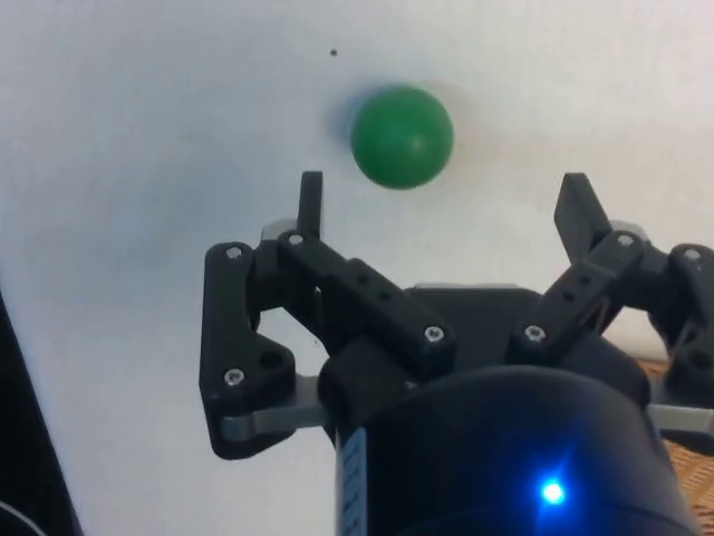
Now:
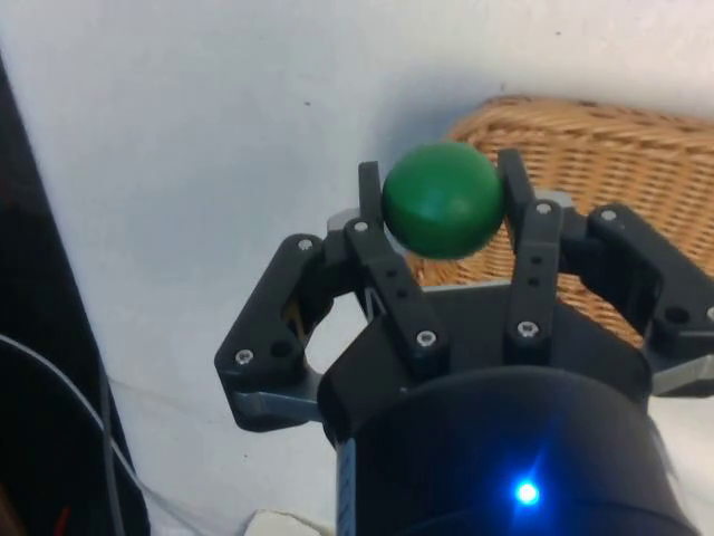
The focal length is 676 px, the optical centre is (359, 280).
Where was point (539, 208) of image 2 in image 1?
moved
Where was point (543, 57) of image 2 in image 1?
hidden
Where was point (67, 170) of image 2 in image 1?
[64, 385]
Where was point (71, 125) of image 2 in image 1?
[74, 351]
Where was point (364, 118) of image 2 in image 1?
hidden
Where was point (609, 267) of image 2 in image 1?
moved
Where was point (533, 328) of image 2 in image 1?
moved
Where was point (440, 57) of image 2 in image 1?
hidden
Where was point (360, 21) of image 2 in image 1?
hidden
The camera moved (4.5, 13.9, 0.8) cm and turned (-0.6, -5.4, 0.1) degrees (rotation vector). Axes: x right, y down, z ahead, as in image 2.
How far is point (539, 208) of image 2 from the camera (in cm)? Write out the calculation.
Same point in image 1: it moved, so can't triangulate
Estimated depth ≈ 17.6 cm
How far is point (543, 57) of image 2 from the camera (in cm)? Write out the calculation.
Same point in image 1: hidden, so can't triangulate
Estimated depth ≈ 37.6 cm
